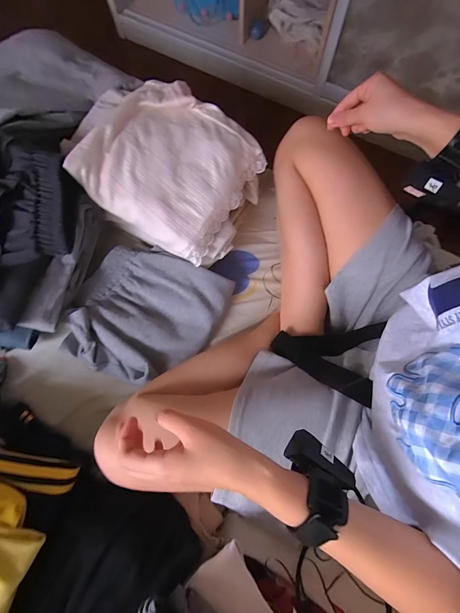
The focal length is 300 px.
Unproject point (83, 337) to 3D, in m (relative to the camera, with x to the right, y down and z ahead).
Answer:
(-0.232, 0.050, 0.469)

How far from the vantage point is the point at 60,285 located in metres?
0.46

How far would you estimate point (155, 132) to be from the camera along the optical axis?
46.8 centimetres

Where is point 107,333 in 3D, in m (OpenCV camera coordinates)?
(-0.198, 0.043, 0.477)

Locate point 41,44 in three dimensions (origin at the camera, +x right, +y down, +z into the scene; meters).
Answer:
(-0.371, -0.516, 0.583)

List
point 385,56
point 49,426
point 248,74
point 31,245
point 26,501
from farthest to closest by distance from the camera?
1. point 248,74
2. point 385,56
3. point 49,426
4. point 31,245
5. point 26,501

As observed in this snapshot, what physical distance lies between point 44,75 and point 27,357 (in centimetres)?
53.3

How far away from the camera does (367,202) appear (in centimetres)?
47.5

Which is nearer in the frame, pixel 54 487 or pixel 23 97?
pixel 54 487

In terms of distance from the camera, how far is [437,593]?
231 mm

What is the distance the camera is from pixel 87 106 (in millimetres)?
543

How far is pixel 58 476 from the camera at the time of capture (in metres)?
0.39

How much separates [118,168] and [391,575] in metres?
0.56

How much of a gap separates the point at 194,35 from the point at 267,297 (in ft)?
4.79

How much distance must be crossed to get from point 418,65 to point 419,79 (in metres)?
0.04

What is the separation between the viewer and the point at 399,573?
0.24 meters

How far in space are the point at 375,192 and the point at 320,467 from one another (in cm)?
41.6

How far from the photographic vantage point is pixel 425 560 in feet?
0.79

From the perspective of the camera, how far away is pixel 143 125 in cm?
46.7

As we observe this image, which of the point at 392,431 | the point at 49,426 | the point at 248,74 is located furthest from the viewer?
the point at 248,74

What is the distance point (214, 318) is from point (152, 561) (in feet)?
1.09

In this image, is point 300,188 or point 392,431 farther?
point 300,188

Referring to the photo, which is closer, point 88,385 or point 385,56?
point 88,385
